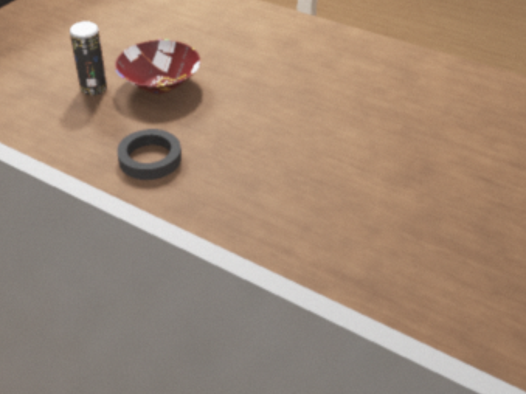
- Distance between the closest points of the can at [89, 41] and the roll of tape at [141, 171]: 170 mm
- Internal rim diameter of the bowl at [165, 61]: 159 mm
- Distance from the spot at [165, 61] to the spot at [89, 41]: 181 mm
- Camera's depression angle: 43 deg
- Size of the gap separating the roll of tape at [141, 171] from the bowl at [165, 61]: 94 mm
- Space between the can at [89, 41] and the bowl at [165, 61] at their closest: 21 mm
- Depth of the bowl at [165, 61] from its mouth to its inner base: 52 mm
